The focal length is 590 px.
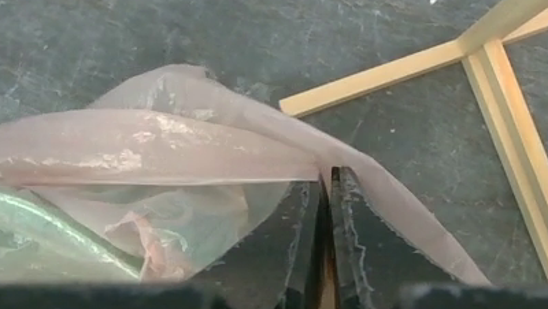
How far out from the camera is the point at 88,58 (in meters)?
0.400

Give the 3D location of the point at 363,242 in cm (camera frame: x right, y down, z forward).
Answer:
(1.4, 1.4, 9.4)

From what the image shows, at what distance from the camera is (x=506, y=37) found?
378mm

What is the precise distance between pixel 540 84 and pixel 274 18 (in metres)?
0.192

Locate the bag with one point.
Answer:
[97,144]

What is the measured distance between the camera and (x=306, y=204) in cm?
11.4

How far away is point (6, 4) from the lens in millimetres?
402

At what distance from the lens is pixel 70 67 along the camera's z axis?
0.400 metres

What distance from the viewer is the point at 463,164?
39.6 centimetres

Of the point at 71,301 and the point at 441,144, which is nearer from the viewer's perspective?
the point at 71,301

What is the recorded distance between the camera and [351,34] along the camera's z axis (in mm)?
401

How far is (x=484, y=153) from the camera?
397 mm

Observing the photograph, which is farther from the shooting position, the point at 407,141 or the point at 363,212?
the point at 407,141

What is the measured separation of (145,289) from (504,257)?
1.305ft

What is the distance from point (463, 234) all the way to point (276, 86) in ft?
0.528

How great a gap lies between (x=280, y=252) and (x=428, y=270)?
2.3cm

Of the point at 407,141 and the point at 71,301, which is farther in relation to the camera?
the point at 407,141

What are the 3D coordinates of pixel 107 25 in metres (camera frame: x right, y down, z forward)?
(-0.110, -0.087, 0.402)
